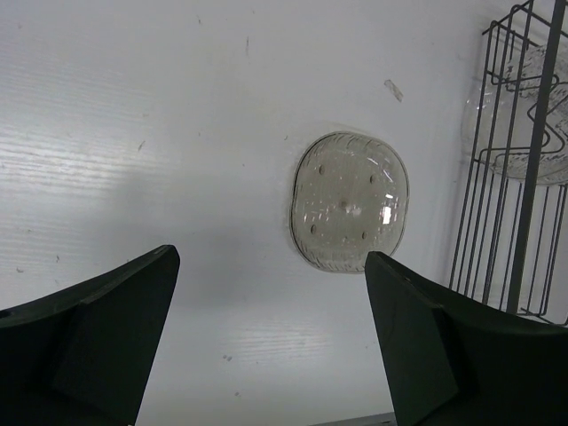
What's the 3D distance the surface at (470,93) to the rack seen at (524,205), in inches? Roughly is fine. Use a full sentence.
A string stretched from the surface at (470,93) to the rack seen at (524,205) would measure 7 in.
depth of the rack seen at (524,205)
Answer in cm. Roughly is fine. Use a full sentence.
The z-distance from the camera to the rack seen at (524,205) is 33 cm.
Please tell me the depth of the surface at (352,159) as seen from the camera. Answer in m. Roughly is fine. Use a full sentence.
The estimated depth of the surface at (352,159) from the camera is 0.37 m.
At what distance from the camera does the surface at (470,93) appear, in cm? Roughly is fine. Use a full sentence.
From where the picture was taken, the surface at (470,93) is about 44 cm away.
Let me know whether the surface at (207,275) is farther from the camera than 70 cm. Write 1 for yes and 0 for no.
0
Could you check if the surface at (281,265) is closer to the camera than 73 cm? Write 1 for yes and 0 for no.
1
